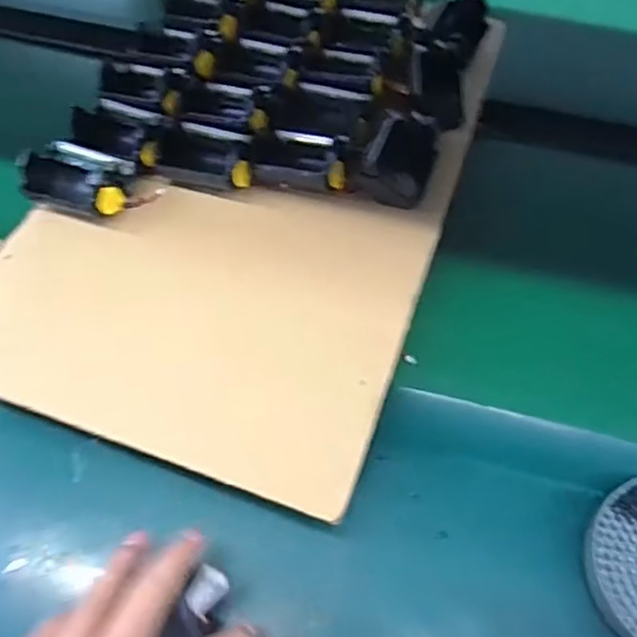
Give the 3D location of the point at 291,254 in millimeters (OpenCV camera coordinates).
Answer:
(-20, -48, 478)

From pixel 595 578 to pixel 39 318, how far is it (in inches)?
15.99

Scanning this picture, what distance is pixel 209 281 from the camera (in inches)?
18.71

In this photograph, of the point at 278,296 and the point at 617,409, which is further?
the point at 617,409

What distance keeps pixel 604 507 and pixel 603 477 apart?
0.020 meters

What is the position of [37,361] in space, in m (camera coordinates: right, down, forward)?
(-0.190, 0.029, 0.429)

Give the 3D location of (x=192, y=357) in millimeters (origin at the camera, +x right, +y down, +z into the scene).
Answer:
(-92, 28, 460)

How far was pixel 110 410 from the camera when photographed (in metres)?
0.435

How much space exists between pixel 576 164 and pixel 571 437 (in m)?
0.298

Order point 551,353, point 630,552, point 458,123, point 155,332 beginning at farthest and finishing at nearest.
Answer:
point 551,353 > point 458,123 > point 155,332 > point 630,552

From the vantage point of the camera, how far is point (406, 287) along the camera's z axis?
1.502 feet

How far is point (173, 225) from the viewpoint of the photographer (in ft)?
1.597

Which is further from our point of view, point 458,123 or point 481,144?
point 481,144

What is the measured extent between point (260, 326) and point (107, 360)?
11.1 centimetres

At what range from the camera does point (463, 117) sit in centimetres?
52.9

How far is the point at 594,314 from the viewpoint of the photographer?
0.587 metres

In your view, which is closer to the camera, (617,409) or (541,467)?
(541,467)

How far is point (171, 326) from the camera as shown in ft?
1.524

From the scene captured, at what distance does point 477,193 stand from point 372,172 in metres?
0.177

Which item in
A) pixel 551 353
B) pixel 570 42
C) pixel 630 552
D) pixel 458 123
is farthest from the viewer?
pixel 570 42

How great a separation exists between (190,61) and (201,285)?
0.200 metres

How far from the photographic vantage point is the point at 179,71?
20.23 inches

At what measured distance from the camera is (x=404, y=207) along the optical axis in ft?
1.587
